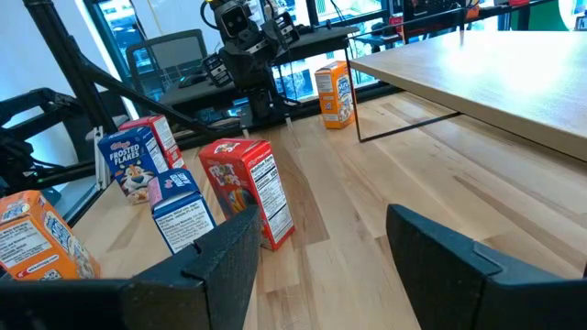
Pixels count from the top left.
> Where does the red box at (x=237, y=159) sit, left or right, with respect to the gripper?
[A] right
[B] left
B
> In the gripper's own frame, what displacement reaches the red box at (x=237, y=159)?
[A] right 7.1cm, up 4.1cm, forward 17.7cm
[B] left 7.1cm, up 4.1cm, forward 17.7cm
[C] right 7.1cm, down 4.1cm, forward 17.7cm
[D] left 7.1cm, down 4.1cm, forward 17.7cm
D
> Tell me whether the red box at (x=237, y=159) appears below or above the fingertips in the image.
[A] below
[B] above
B
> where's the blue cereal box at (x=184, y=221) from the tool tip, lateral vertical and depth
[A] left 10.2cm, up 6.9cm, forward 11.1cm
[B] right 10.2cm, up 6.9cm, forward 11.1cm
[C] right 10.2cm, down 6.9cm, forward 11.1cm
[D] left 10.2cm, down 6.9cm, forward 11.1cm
D
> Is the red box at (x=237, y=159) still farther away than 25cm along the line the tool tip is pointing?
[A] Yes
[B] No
B
